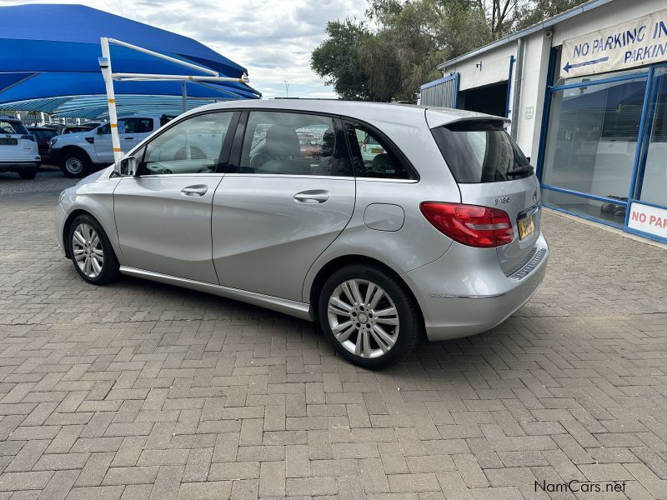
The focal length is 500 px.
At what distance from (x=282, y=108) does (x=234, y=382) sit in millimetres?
1986

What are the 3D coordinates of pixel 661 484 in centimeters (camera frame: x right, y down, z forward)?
(153, 109, 233)

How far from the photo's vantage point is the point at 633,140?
7.77m

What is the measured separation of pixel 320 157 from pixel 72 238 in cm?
303

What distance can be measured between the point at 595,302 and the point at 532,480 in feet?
9.46

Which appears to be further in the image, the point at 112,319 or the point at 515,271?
the point at 112,319

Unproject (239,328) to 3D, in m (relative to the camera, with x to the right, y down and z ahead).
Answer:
(-0.76, 0.64, 4.03)

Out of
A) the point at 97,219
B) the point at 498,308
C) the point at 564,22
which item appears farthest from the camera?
the point at 564,22

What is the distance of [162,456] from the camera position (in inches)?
98.3

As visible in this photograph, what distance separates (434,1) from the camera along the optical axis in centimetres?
3005

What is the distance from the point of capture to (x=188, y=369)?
132 inches

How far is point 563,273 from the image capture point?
18.3 feet

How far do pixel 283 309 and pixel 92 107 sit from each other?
52.4 ft

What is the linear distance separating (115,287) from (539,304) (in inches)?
162

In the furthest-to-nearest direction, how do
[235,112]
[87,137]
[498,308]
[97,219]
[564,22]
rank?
[87,137] → [564,22] → [97,219] → [235,112] → [498,308]

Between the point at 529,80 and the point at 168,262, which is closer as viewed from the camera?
the point at 168,262

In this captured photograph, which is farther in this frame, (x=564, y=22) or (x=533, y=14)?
(x=533, y=14)

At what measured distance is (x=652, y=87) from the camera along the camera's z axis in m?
7.14

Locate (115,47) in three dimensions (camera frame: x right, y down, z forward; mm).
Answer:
(-5723, -5307, 13109)

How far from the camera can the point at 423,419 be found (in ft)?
9.34

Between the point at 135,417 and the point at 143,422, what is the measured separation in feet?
0.24

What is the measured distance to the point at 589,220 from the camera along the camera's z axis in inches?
338

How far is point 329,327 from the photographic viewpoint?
3.45 metres
